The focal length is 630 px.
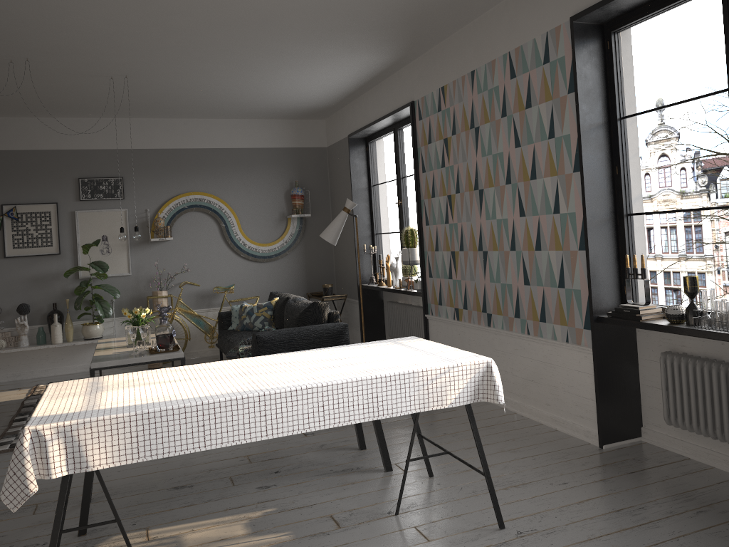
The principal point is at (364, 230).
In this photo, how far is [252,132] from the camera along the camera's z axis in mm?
8219

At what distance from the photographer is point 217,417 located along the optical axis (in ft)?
7.79

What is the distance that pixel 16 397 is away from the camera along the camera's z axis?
6232 mm

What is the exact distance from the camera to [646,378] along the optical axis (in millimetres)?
3860

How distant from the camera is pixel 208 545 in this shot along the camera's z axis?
2876 millimetres

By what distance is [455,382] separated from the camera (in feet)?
8.99

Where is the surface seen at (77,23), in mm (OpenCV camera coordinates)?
(-2032, -1460, 4454)

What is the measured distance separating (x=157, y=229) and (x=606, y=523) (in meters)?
6.03

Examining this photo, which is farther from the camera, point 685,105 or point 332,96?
point 685,105

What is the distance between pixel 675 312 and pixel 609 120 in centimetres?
126

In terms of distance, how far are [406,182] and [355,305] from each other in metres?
1.85

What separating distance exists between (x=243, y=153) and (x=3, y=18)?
4.02 meters

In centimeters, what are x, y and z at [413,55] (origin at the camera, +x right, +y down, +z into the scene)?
(46, -161, 580)

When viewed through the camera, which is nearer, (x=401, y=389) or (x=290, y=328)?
(x=401, y=389)

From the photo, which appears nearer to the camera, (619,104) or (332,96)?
(619,104)

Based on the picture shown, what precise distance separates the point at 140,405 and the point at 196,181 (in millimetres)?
5868

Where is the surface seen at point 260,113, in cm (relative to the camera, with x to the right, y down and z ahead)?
(-131, -147, 791)

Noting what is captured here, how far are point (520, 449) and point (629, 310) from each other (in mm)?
1083

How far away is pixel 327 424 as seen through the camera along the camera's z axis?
99.5 inches

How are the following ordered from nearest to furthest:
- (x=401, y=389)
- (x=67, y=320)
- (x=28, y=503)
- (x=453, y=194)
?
(x=401, y=389), (x=28, y=503), (x=453, y=194), (x=67, y=320)

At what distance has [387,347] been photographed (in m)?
3.25

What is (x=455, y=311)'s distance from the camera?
17.9ft

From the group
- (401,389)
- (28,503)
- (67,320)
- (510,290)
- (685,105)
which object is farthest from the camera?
(685,105)
